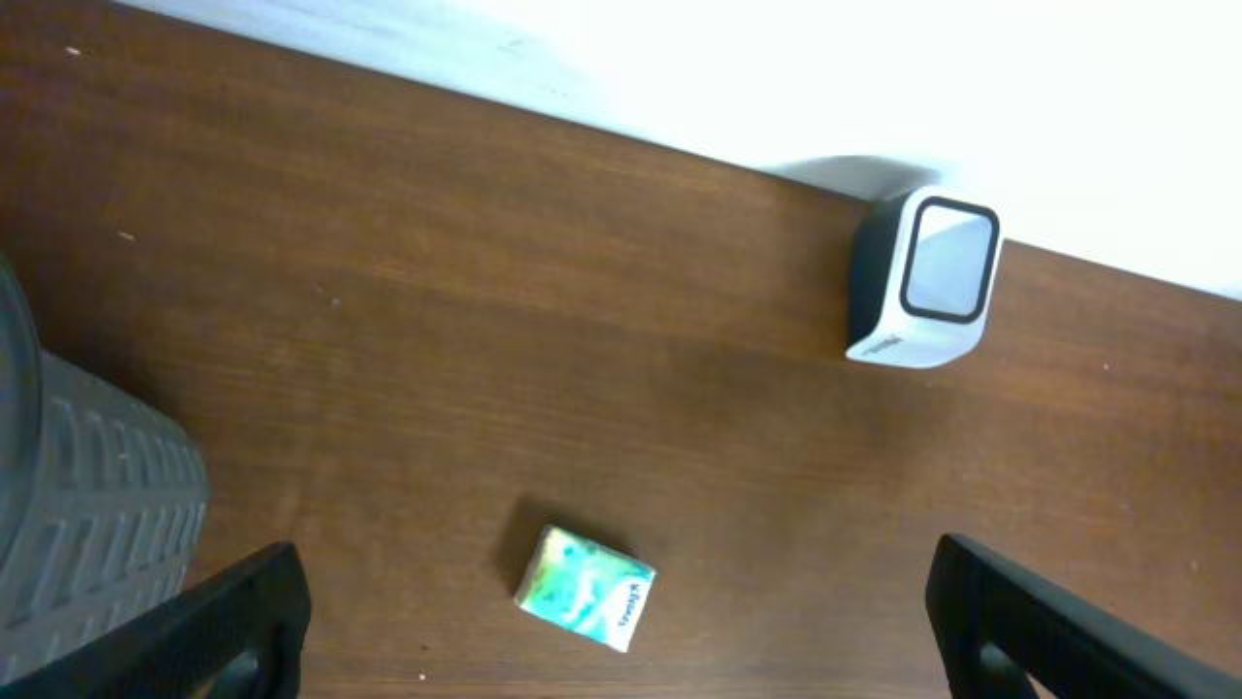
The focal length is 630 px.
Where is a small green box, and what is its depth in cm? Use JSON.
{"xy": [585, 589], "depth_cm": 38.8}
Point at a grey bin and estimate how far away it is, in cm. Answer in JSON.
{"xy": [101, 463], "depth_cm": 22.1}
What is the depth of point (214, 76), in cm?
41.9
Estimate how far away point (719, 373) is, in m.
0.475
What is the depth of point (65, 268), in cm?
37.4
